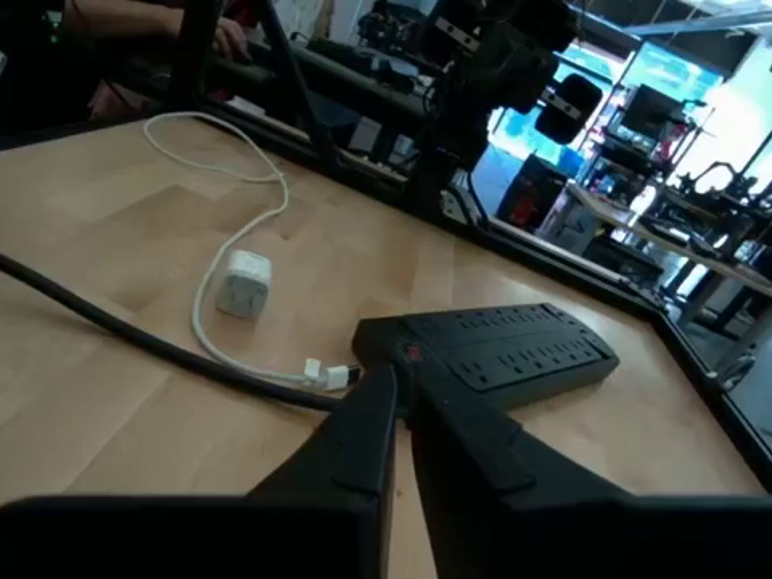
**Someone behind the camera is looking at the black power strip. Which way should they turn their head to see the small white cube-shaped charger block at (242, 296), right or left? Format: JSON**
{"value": "left"}

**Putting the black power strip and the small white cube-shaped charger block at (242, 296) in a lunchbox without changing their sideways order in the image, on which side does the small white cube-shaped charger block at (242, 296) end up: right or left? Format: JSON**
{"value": "left"}

